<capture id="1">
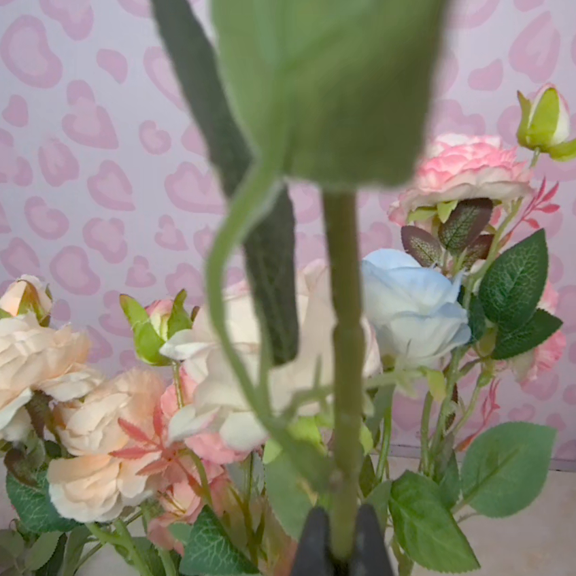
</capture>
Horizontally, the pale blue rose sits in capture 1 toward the right.
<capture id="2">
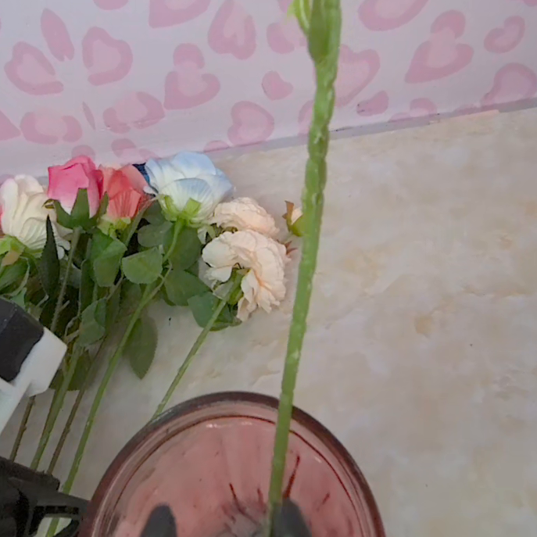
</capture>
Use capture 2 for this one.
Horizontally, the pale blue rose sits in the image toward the left.
